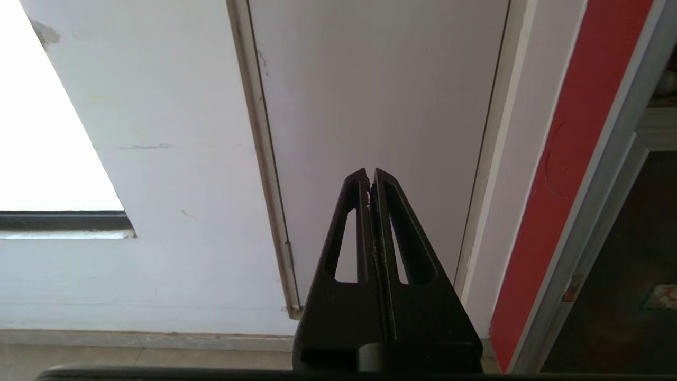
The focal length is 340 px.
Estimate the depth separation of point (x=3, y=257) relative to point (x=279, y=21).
44 cm

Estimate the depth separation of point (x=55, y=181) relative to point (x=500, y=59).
32 cm

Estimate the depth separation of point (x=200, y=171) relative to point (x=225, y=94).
12 cm

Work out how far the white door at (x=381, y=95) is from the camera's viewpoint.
77 cm

